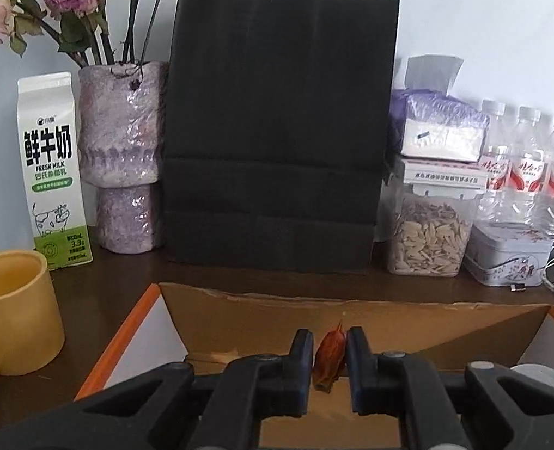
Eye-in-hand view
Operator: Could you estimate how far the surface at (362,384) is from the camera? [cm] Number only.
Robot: 9.4
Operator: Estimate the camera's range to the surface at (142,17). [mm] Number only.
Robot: 481
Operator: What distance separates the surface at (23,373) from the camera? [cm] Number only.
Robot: 27.9
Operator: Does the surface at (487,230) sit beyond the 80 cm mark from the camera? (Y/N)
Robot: N
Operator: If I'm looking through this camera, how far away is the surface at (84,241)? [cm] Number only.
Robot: 46.4
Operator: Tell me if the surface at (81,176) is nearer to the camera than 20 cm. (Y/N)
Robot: N
